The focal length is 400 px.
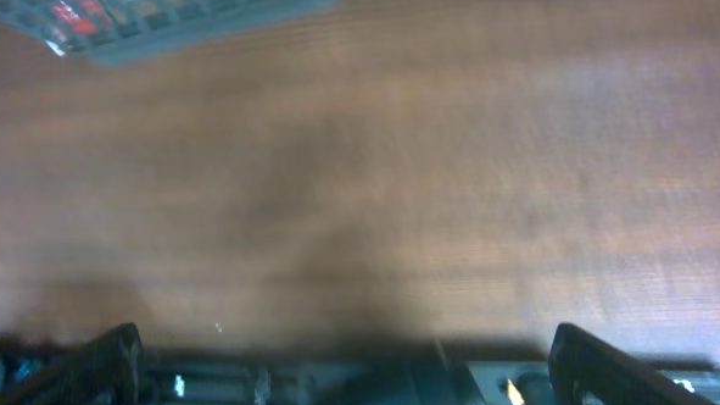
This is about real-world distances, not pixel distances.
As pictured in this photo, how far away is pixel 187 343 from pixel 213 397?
59mm

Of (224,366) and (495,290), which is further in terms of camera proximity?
(224,366)

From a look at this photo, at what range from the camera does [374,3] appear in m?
0.406

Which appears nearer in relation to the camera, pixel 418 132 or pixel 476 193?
pixel 476 193

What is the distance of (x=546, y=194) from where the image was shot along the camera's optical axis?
1.075 feet

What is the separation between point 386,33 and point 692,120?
0.270m

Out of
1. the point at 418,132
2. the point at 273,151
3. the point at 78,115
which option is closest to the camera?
the point at 418,132

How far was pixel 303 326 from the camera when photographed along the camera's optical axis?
343 mm

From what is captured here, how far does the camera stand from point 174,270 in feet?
1.252

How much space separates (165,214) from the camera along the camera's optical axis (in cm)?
39.9

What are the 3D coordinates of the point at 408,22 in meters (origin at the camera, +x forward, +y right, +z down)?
(0.392, 0.049, -0.179)

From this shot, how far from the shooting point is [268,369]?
0.339m

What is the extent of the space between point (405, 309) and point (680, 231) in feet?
0.709

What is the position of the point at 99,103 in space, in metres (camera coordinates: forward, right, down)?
(0.453, -0.307, -0.117)

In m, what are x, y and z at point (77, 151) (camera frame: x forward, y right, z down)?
(0.442, -0.326, -0.058)

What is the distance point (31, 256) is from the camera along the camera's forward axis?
421 mm

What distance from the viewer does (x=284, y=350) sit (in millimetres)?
342

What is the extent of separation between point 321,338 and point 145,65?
0.370 m

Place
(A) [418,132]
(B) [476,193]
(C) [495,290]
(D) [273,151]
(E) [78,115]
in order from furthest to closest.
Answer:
(E) [78,115] → (D) [273,151] → (A) [418,132] → (B) [476,193] → (C) [495,290]

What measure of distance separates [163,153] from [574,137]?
0.398 meters

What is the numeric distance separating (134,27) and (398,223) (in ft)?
1.117

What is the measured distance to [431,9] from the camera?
0.390m

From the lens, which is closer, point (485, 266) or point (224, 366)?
point (485, 266)
